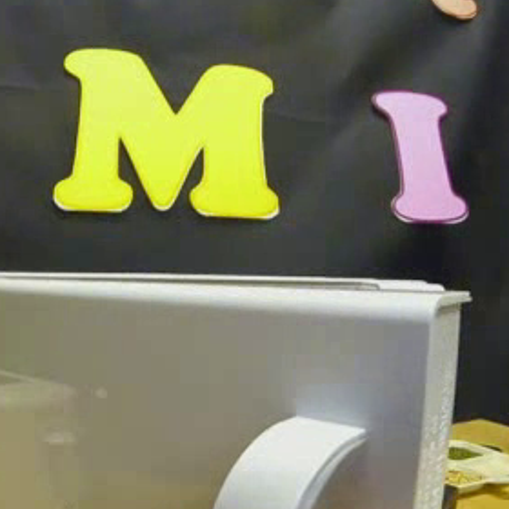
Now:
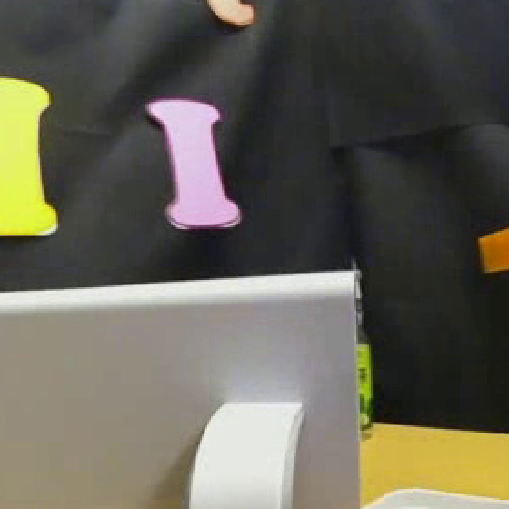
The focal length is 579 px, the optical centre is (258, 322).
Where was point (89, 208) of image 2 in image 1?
[313, 195]
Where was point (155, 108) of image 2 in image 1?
[380, 99]
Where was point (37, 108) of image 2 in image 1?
[260, 95]
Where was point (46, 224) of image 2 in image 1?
[268, 208]
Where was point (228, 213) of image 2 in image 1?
[454, 209]
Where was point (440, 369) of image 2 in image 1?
out of view
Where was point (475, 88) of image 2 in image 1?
out of view
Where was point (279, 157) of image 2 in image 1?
out of view
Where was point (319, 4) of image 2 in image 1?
out of view
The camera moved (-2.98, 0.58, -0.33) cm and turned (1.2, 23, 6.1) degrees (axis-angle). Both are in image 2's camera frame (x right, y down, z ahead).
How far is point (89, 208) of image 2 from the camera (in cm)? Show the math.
Same point in image 1: (313, 195)
Lens distortion: too large to triangulate
Depth by eye ≈ 84.0 cm
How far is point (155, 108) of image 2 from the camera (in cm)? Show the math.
Same point in image 1: (380, 99)
Lens distortion: too large to triangulate
Depth by eye ≈ 92.9 cm
